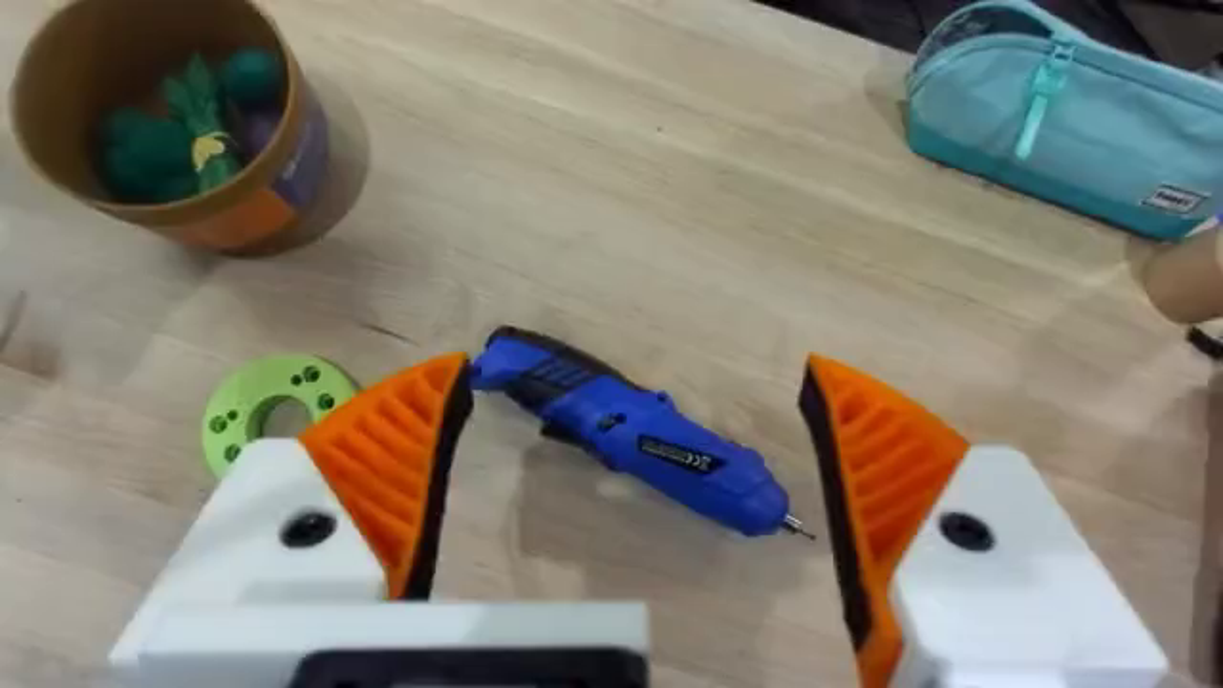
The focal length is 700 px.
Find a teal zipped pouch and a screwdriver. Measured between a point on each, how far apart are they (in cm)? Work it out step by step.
Teal zipped pouch: pixel (1061, 106), depth ≈ 42.4 cm
Screwdriver: pixel (622, 430), depth ≈ 39.6 cm
Difference in the image plane ≈ 33.0 cm
Depth difference = 42.4 - 39.6 = 2.8 cm
Distance = √(difference in the image plane² + depth difference²) = √(33.0² + 2.8²) = 33.1 cm
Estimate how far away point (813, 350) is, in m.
0.456
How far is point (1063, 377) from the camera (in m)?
0.465
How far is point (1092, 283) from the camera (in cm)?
47.9
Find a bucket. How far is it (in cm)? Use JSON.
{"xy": [165, 117], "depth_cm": 41.9}
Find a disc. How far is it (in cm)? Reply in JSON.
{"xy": [272, 398], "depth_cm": 41.1}
